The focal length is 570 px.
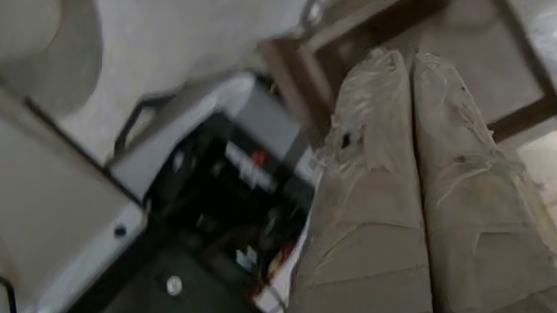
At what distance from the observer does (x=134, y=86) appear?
1.480m

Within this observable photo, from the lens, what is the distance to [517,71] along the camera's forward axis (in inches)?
33.13

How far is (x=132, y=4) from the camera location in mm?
1438

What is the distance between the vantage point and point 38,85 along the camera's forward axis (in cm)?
160.8

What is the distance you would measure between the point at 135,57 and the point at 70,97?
236 mm

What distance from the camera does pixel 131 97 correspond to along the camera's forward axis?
148.8 cm

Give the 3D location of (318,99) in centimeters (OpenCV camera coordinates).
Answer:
(6.1, -8.8, 87.1)

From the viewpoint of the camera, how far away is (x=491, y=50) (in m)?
0.854

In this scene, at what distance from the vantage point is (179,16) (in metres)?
1.386

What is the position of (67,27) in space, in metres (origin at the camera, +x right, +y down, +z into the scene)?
(-0.540, -0.336, 1.530)

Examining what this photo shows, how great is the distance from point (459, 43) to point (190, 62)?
2.372ft

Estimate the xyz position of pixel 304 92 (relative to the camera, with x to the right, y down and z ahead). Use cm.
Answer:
(3.8, -9.2, 81.5)

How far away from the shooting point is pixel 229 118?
110.9cm

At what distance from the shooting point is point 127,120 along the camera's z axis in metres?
1.503
